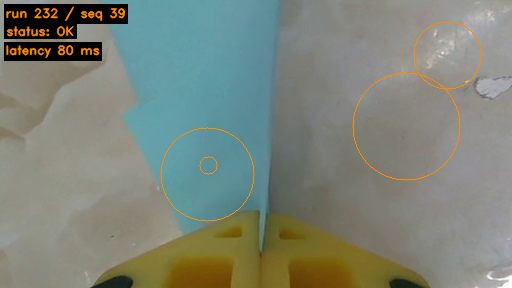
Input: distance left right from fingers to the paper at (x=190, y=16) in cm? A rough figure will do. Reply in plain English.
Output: The horizontal offset in the image from the tool tip to the paper at (x=190, y=16) is 2 centimeters left.
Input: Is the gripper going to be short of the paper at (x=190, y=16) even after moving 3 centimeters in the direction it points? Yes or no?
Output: Yes.
